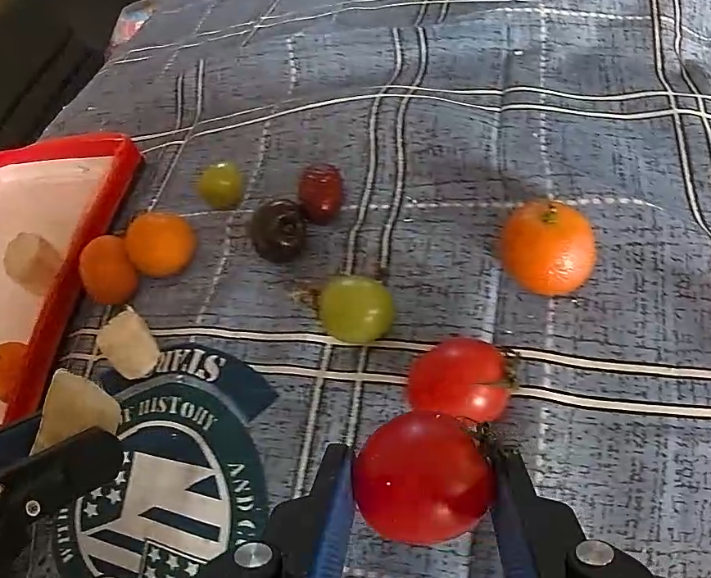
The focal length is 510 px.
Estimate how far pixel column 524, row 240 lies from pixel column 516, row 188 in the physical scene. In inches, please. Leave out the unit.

1.8

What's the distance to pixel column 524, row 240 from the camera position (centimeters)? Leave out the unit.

17.1

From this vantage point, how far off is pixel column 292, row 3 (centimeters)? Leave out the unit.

38.7

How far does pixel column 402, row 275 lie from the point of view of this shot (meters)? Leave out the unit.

0.208

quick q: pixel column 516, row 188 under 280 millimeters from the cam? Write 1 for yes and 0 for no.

1

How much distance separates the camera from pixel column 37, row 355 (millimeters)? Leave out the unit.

232

